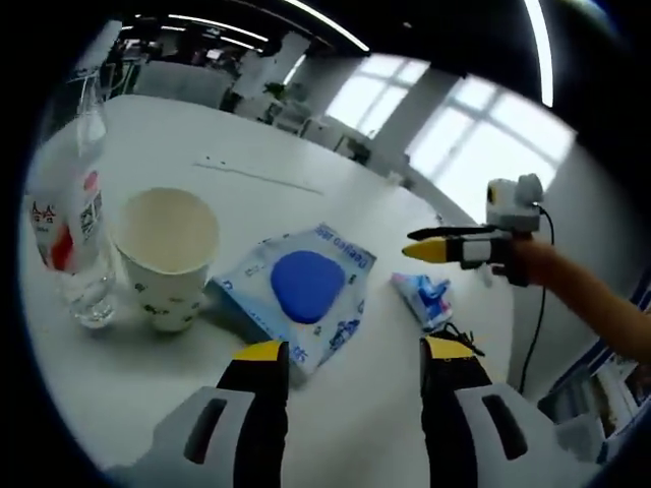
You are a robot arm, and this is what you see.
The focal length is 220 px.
[request] How far into the scene is the white table at pixel (335, 428), counting from the camera? Round it.
[reply] 12 cm.
[request] How far into the scene is the flat wipes pack at pixel (305, 289), counting from the camera? Round it.
[reply] 21 cm.
[request] How far into the scene is the paper cup at pixel (166, 253), counting from the camera? Round it.
[reply] 12 cm.
[request] How far into the scene is pixel (393, 393), counting from the camera? Round it.
[reply] 18 cm.
[request] How far into the scene is pixel (421, 160), counting from the camera? Round it.
[reply] 244 cm.
[request] How far into the scene is pixel (470, 165), counting from the camera? Round it.
[reply] 202 cm.
[request] Distance of the flat wipes pack at pixel (305, 289) relative to the long white power strip at pixel (259, 174)? Round it.
[reply] 28 cm.
[request] what depth is the long white power strip at pixel (259, 174) at
Round it.
[reply] 38 cm.
